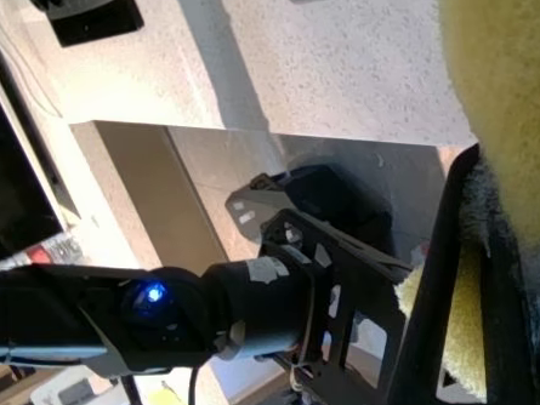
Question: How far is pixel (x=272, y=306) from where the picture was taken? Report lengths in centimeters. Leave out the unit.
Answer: 68.6

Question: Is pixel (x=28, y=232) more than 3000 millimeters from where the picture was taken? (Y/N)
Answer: N

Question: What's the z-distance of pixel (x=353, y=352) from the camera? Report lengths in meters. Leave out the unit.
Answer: 0.692

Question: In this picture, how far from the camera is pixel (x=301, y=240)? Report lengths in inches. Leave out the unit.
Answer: 28.7

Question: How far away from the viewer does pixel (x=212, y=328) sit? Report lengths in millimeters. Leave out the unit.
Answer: 659

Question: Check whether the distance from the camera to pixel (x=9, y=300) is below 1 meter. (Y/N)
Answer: Y

